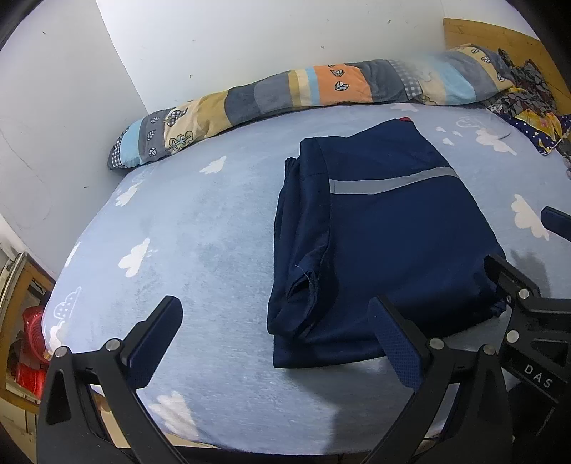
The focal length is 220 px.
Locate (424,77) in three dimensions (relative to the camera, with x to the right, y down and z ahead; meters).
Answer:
(0.485, -0.506, 0.450)

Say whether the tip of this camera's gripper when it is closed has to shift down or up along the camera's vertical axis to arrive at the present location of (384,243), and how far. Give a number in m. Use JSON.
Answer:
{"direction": "up", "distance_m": 0.025}

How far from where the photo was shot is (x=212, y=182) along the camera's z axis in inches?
18.07

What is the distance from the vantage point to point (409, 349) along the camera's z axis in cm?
6.2

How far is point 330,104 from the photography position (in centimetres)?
60.3

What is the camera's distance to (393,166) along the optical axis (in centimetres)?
25.8

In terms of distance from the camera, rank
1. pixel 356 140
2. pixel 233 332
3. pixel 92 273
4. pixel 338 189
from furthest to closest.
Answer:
pixel 92 273 > pixel 356 140 > pixel 338 189 > pixel 233 332

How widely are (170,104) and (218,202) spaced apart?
1.095 m

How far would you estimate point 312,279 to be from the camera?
0.162 meters

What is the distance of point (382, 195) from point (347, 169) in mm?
63

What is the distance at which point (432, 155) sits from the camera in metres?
0.251

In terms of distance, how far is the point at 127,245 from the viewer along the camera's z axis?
40.6 centimetres

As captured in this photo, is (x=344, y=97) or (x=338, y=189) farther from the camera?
(x=344, y=97)

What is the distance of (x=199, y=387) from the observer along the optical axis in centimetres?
17.7

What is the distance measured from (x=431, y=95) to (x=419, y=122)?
208 millimetres

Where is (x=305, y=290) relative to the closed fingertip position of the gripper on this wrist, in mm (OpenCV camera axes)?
(26, 14, 53)

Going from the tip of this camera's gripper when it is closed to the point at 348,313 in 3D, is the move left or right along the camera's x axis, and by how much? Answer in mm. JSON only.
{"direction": "right", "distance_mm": 62}

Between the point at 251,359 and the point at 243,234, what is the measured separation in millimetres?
176

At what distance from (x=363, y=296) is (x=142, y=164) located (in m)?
0.953

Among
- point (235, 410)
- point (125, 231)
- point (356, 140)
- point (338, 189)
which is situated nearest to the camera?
point (235, 410)

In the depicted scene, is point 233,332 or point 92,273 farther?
point 92,273

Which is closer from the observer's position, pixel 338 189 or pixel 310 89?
pixel 338 189

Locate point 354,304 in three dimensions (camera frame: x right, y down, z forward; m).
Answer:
(0.068, 0.061, 0.173)

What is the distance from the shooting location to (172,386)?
0.181 meters

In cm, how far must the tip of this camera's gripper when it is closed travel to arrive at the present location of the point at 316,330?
6.9

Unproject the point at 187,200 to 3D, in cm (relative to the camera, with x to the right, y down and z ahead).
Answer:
(-18.9, -7.2, 44.6)

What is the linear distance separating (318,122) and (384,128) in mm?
291
